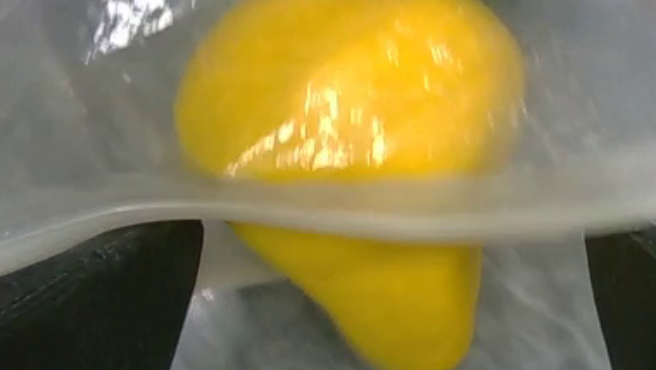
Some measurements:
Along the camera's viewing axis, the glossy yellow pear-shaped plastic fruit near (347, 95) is twelve centimetres out.
